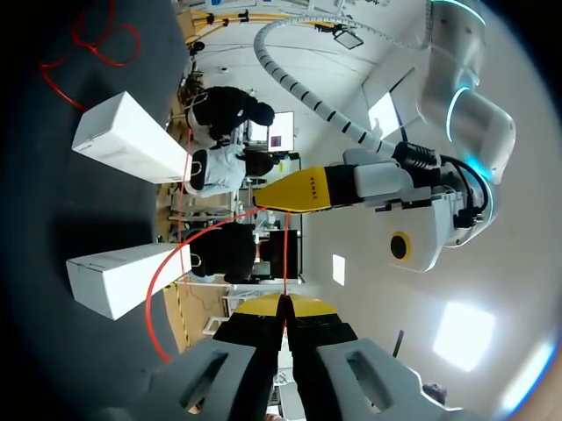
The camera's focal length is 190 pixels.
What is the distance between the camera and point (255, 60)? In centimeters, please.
Point (255, 60) sits about 186.8 centimeters away.
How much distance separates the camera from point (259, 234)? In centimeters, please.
The depth is 305.8 centimeters.
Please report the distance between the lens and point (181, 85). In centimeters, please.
The camera is 147.1 centimeters from point (181, 85).
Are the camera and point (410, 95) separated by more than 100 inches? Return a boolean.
False
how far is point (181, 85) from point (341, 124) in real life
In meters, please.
Approximately 2.318 meters.
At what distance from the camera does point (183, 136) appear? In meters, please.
Roughly 1.935 meters from the viewpoint.
